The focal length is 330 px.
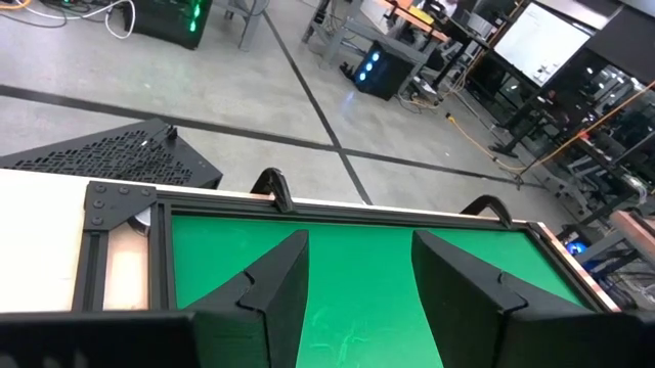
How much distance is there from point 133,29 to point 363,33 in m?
1.91

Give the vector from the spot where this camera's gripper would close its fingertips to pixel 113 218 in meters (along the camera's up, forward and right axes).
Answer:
(-0.010, 0.201, -0.216)

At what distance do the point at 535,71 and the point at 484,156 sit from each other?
155.1 centimetres

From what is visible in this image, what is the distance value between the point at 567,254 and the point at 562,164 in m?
4.38

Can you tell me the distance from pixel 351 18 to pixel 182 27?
1.50 metres

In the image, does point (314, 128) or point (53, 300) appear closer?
point (53, 300)

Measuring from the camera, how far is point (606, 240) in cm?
186.2

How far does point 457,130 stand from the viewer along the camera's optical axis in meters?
4.13

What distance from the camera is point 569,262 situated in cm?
83.0

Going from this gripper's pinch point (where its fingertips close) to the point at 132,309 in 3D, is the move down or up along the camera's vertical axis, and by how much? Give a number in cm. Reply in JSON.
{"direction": "down", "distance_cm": 8.8}

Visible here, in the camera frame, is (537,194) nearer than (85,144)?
No

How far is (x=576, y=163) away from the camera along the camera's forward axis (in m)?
4.21

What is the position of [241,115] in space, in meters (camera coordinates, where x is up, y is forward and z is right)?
(0.455, 2.085, -0.567)

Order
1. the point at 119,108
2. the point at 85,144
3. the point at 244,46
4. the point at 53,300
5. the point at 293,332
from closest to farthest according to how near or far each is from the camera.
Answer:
1. the point at 293,332
2. the point at 53,300
3. the point at 85,144
4. the point at 119,108
5. the point at 244,46

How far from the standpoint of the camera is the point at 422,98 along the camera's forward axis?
13.714 ft

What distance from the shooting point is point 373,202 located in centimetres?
211.7

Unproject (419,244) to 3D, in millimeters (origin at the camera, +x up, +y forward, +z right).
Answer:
(-17, 98, 26)

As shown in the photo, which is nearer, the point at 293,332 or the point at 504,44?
the point at 293,332

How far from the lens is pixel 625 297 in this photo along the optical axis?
2436mm

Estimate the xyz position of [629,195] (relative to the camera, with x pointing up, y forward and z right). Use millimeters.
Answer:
(-88, 3352, 3057)

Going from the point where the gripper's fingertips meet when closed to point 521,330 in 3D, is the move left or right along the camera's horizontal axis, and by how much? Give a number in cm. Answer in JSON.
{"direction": "right", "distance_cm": 2.2}

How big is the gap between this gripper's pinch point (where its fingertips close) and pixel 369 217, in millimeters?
430

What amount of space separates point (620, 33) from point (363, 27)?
3.02 m

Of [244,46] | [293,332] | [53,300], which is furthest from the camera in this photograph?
[244,46]

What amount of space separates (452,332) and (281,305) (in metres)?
0.04

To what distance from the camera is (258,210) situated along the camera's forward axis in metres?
0.43

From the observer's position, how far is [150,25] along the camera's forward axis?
2147mm
